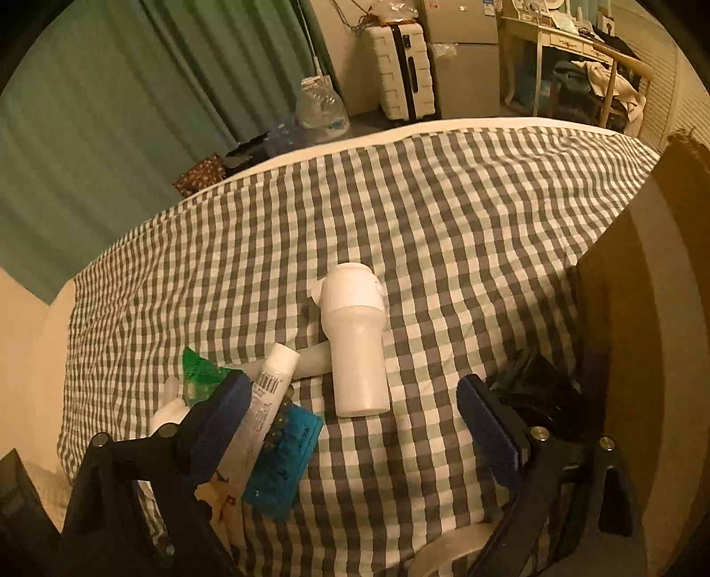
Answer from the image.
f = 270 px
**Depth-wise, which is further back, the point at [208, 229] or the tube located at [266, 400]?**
The point at [208, 229]

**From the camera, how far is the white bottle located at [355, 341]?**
0.157 metres

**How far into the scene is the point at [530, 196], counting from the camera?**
0.194 metres

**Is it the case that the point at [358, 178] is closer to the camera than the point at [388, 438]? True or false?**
False

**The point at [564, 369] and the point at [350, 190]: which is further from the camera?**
The point at [350, 190]

